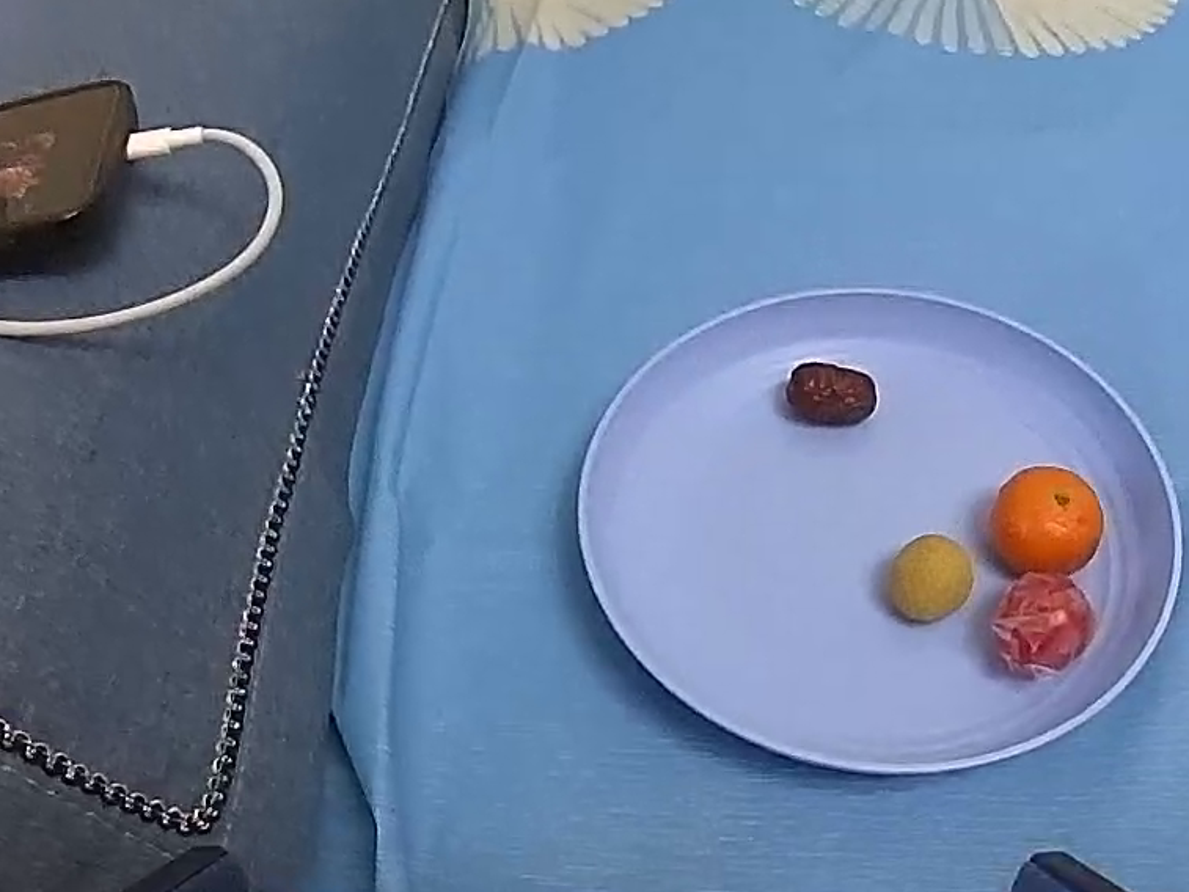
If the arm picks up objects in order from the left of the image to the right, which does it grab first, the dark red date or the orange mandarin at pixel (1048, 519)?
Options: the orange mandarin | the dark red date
the dark red date
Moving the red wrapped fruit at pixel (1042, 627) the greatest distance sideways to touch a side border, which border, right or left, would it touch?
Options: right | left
left
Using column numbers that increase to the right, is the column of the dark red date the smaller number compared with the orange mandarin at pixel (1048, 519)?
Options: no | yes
yes
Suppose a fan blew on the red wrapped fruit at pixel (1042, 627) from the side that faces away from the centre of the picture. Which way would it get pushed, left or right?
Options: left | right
left
